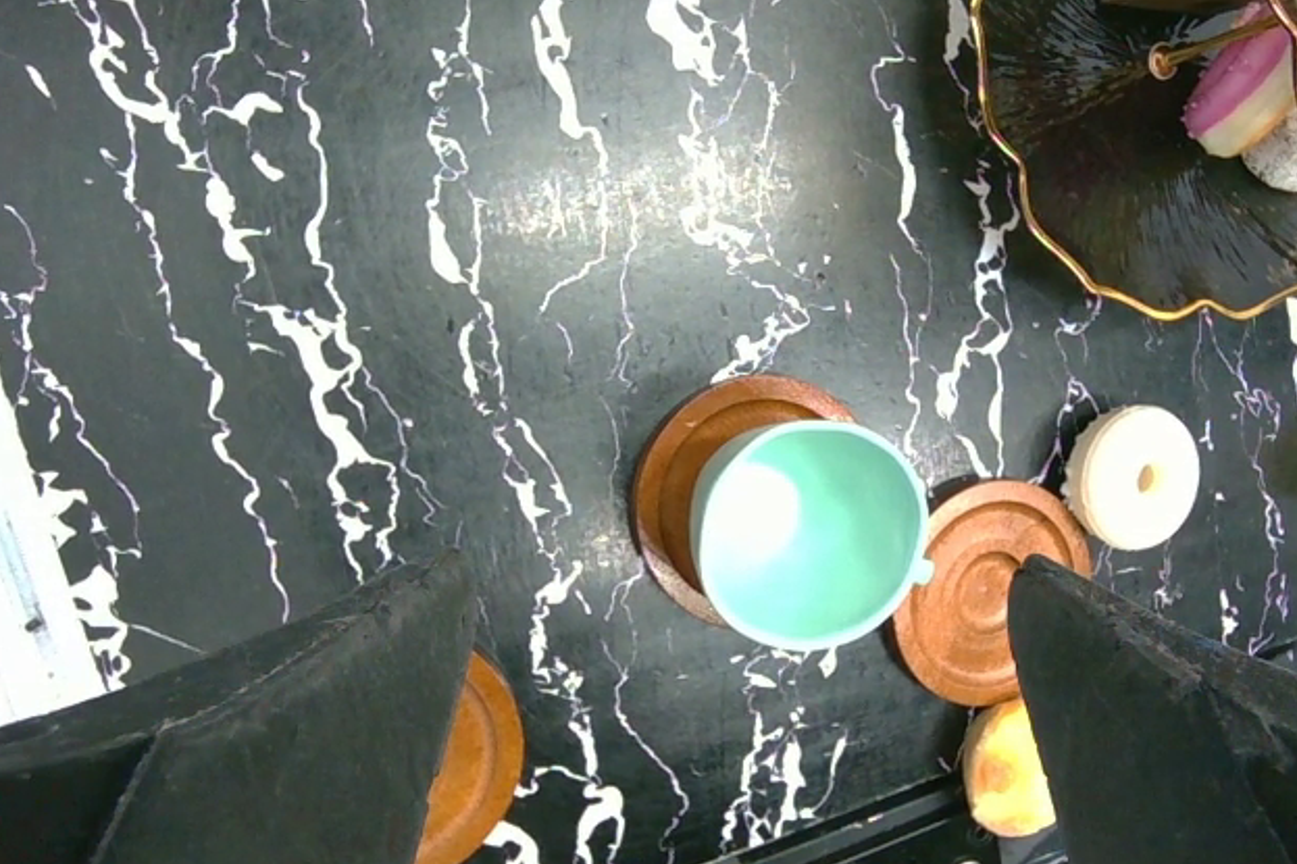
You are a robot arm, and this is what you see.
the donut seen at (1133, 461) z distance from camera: 16.6 inches.
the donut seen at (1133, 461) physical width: 2.7 inches.
